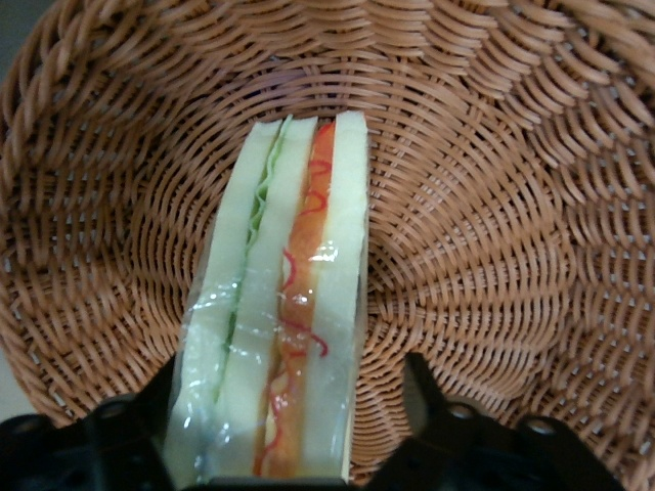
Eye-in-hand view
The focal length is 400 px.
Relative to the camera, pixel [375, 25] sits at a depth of 15 centimetres.
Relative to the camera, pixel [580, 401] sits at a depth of 18 centimetres.
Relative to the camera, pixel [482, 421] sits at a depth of 10 centimetres.
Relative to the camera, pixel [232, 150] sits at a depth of 18 centimetres.
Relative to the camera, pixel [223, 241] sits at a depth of 13 centimetres.
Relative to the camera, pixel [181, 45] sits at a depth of 15 centimetres.
